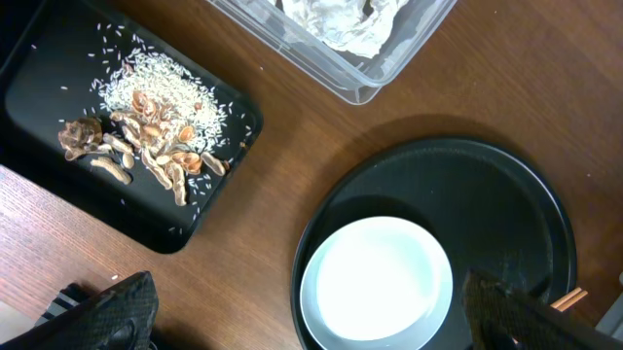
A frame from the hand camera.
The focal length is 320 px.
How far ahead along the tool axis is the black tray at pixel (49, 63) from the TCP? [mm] 275
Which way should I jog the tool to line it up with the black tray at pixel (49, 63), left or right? left
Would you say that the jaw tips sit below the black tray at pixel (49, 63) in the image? yes
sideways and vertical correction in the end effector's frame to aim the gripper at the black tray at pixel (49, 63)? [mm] left by 276; up by 34
